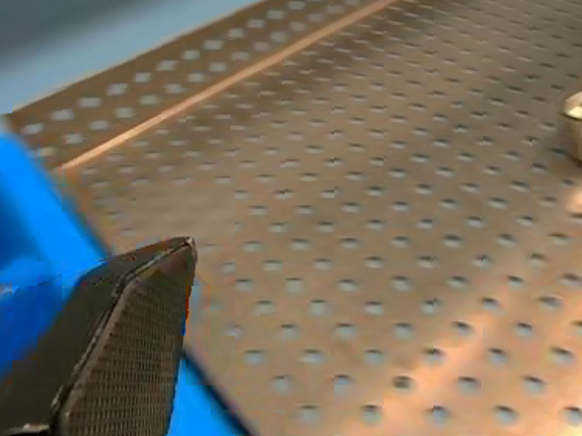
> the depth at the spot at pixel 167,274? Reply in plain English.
From the viewpoint of this photo, the spot at pixel 167,274 is 9.7 cm away.
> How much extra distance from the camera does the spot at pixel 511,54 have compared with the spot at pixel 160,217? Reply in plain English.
Subtracting the depth of the spot at pixel 160,217 from that of the spot at pixel 511,54 gives 5.1 cm.
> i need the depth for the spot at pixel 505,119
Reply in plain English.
The scene depth at the spot at pixel 505,119 is 30.6 cm.
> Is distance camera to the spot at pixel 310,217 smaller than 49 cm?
Yes
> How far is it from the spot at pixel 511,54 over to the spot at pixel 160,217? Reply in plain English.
The segment joining the spot at pixel 511,54 and the spot at pixel 160,217 has a length of 21.9 cm.
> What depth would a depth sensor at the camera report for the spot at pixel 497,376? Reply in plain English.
The scene depth at the spot at pixel 497,376 is 21.0 cm.
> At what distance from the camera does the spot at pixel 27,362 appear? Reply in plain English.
From the lens, the spot at pixel 27,362 is about 7.2 cm away.
